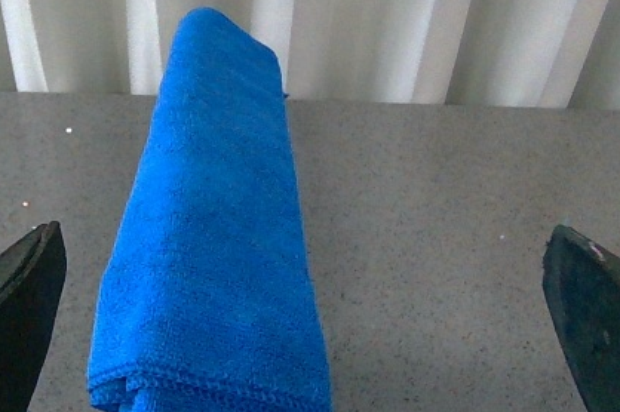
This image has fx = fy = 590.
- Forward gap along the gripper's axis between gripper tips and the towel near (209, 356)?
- Roughly 8.4 cm
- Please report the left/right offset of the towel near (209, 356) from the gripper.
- 2.3 cm left
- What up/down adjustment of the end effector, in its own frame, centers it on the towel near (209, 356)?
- 13.3 cm down
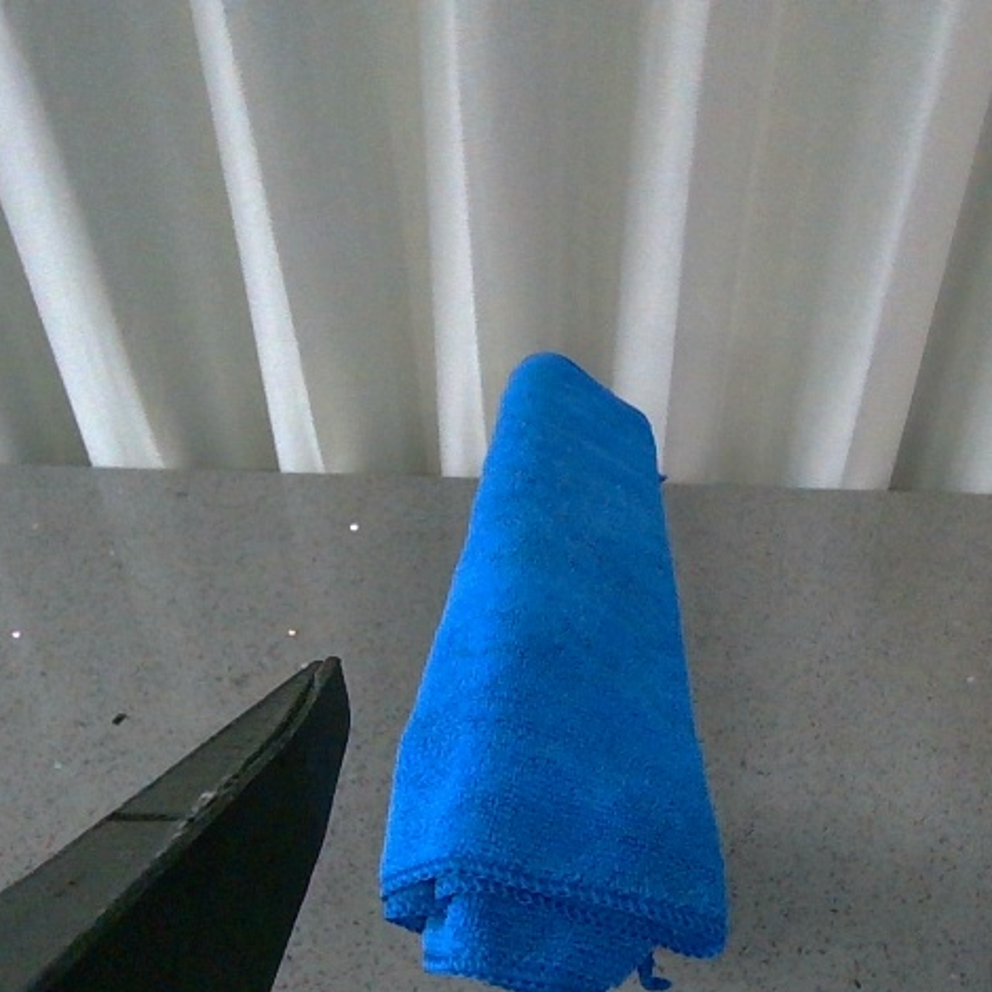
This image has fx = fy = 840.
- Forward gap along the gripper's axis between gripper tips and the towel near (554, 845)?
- Roughly 8.3 cm
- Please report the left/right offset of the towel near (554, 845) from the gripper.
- 2.3 cm left
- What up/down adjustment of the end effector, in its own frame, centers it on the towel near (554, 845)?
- 13.0 cm down
